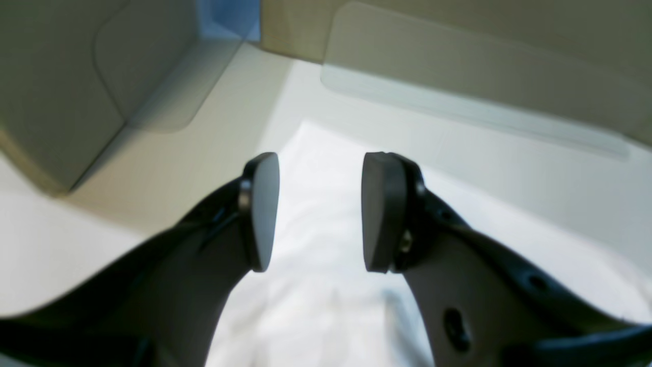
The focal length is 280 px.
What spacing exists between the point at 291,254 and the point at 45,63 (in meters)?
0.256

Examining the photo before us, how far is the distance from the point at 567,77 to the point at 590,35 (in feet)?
0.181

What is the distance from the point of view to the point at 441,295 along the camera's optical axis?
77 mm

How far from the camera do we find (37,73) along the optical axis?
0.214 metres

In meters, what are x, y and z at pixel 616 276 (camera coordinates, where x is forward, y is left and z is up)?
(0.303, -0.318, -0.100)

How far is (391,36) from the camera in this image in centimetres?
36.9

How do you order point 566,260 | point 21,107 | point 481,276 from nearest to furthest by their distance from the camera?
point 481,276, point 21,107, point 566,260

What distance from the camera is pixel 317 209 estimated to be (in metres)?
0.298

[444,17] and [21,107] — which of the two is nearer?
[21,107]

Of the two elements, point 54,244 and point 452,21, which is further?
point 452,21

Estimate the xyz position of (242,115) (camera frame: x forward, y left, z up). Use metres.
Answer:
(0.347, 0.112, 0.090)

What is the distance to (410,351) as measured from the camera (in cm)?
23.6

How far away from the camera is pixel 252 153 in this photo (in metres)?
0.322

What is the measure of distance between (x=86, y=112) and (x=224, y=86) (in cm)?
15.2

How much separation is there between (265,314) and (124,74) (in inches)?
11.37

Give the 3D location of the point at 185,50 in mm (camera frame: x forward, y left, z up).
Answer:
(378, 201, 187)

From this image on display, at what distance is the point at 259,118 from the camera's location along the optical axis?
350mm

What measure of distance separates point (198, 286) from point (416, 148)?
0.343 m

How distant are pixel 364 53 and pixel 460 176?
0.215 metres

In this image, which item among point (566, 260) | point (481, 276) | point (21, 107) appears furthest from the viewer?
point (566, 260)

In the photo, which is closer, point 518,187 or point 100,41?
point 100,41

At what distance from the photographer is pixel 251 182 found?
0.291ft

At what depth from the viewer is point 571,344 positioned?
0.041 meters
